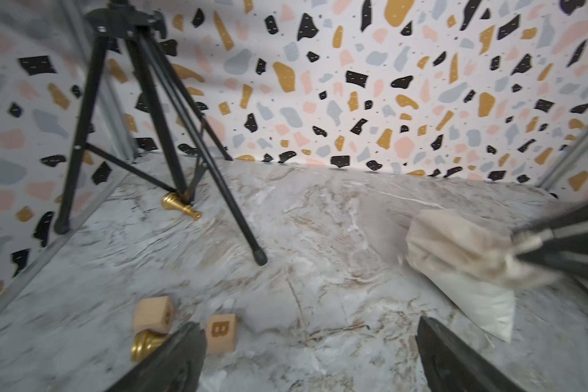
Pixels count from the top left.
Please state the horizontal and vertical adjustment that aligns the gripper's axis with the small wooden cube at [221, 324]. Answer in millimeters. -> The gripper should go 102mm left and 139mm down.
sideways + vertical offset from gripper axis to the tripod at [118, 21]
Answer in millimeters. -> Move 198mm left and 144mm up.
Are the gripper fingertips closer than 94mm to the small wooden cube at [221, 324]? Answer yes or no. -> No.
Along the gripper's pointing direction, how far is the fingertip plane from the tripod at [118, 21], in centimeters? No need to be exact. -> Around 22cm to go.
